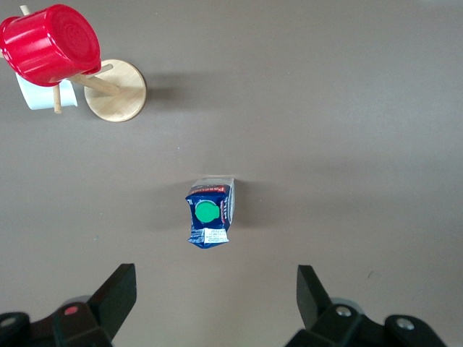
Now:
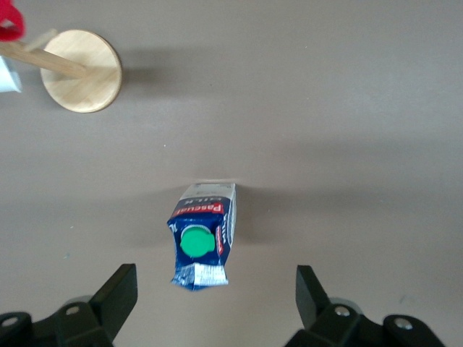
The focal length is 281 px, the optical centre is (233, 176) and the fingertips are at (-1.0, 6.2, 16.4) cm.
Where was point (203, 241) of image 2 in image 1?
[211, 211]
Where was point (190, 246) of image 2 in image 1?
[202, 215]
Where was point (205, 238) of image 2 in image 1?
[213, 208]
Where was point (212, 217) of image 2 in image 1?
[217, 194]
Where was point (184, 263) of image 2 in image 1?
[197, 227]
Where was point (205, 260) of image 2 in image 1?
[212, 225]
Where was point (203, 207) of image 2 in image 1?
[211, 189]
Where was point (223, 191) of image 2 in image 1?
[224, 182]
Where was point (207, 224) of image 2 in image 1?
[213, 199]
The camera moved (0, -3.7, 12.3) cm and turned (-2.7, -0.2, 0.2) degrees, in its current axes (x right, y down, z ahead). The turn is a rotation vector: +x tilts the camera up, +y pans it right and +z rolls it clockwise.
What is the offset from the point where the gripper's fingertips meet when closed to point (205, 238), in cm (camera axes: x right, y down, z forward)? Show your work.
Match in image 1: (213, 208)
Lens distortion: small
With the camera's turn undone = (213, 208) rotated by (2.7, 0.2, -0.2) degrees = (214, 195)
Parallax in y = 195 - 238 = -43 px
Pixels from centre = 195 - 176 = 19 px
Depth = (focal length × move down - pixels from centre × move ahead) / parallax = (281 × (-3.7) - 19 × 12.3) / (-43) = (-1039.7 - 233.7) / (-43) = -1273.4 / (-43) = 29.6 cm
Right of the camera = (x - centre x) × depth / focal length = (205 - 233) × 29.6 / 281 = -2.9 cm
Down from the camera = (y - centre y) × depth / focal length = (238 - 176) × 29.6 / 281 = 6.5 cm
Offset = (right, down, depth) - fingertips = (-2.9, 6.5, 29.6) - (-1.0, 6.2, 16.4) = (-1.9, 0.3, 13.2) cm
Would the fingertips close on that exact spot? no
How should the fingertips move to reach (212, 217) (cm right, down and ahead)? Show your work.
Match in image 1: (217, 194)
Lens distortion: small
With the camera's turn undone = (217, 194) rotated by (2.7, 0.2, -0.2) degrees = (218, 181)
Parallax in y = 181 - 217 = -36 px
Pixels from centre = 181 - 176 = 5 px
Depth = (focal length × move down - pixels from centre × move ahead) / parallax = (281 × (-3.7) - 5 × 12.3) / (-36) = (-1039.7 - 61.5) / (-36) = -1101.2 / (-36) = 30.6 cm
Right of the camera = (x - centre x) × depth / focal length = (212 - 233) × 30.6 / 281 = -2.3 cm
Down from the camera = (y - centre y) × depth / focal length = (217 - 176) × 30.6 / 281 = 4.5 cm
Offset = (right, down, depth) - fingertips = (-2.3, 4.5, 30.6) - (-1.0, 6.2, 16.4) = (-1.3, -1.7, 14.2) cm
Would the fingertips close on that exact spot? no
